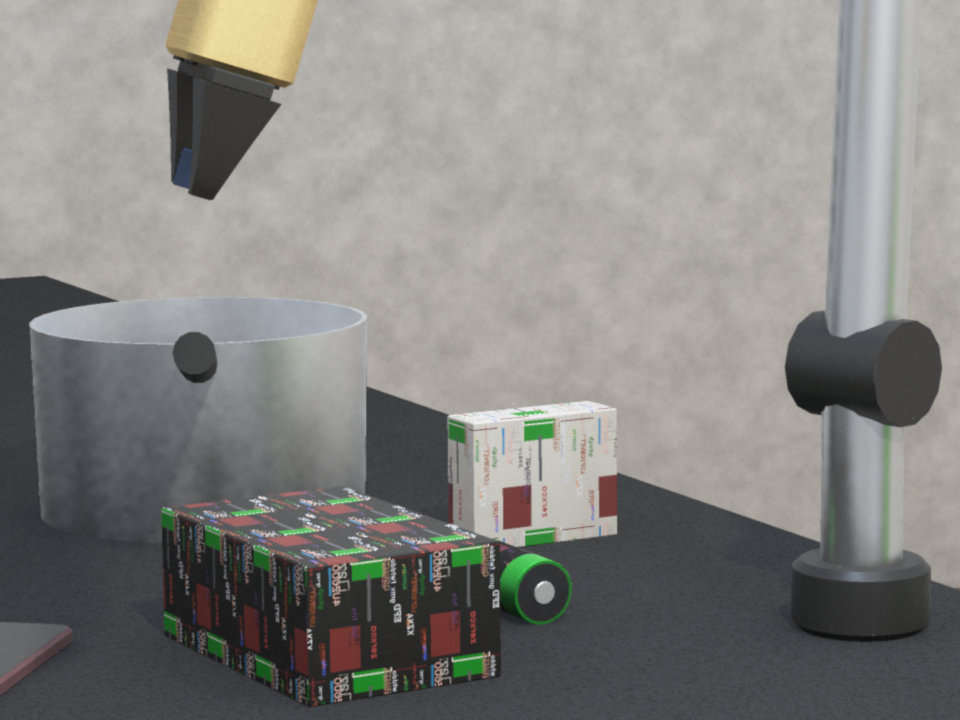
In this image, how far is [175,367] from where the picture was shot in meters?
1.700

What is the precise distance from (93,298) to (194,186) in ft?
5.325

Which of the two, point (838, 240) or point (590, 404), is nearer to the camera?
point (838, 240)

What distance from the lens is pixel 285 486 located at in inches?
68.07

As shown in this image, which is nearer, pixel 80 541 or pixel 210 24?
pixel 210 24

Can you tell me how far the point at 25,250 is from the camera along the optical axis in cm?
481.1

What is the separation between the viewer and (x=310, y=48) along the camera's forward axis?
486.9cm

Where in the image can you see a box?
(534,473)

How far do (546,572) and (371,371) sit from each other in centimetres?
346.3

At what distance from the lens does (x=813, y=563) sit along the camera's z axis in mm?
1494

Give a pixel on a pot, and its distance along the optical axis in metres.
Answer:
[200,423], 1.706 metres

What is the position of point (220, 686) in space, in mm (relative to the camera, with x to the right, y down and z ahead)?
(-121, 152, 1408)

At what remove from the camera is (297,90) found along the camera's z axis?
15.992ft

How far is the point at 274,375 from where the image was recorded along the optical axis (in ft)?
5.625

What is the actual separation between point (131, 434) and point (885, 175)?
0.486 metres

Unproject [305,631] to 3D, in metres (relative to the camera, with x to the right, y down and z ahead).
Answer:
(-0.079, 0.123, 1.365)

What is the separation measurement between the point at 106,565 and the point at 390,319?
3.308 m

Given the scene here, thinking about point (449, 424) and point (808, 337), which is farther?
point (449, 424)

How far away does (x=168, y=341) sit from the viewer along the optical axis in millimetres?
1891
